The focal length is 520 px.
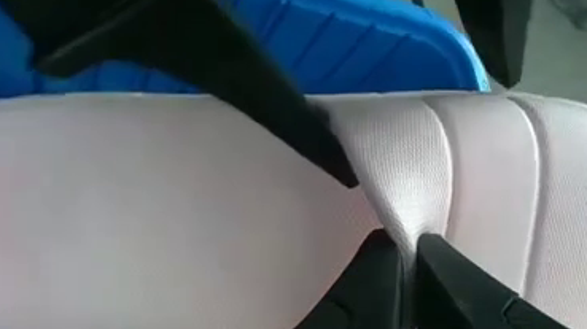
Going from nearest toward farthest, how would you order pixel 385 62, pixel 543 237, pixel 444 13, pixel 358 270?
pixel 358 270
pixel 543 237
pixel 385 62
pixel 444 13

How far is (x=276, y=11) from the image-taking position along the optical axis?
33.5 cm

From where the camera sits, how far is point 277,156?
145mm

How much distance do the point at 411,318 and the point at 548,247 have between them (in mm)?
57

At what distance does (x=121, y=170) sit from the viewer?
0.151 metres

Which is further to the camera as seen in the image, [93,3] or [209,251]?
[209,251]

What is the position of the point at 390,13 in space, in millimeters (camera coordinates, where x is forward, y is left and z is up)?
(353, -68, 105)

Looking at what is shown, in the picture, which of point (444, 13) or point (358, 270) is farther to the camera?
point (444, 13)

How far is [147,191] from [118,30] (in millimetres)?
65

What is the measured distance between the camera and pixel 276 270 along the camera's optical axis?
154 mm

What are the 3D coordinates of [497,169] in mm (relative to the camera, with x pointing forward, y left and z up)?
(126, -52, -1)

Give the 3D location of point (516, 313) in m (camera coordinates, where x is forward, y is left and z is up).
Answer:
(0.066, -0.030, -0.020)

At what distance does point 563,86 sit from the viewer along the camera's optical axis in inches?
98.85

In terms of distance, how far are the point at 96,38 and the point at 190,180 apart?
2.40 inches

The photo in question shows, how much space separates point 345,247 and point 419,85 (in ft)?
0.921

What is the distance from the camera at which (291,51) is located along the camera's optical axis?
37.2 cm

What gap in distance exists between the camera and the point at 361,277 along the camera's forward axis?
0.081 meters

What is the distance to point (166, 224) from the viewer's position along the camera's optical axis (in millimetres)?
154

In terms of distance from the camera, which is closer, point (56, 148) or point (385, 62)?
point (56, 148)

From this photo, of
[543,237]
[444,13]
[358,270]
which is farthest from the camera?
[444,13]

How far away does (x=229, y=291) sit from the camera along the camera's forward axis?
0.157 meters

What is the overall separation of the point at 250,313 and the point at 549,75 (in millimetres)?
2747
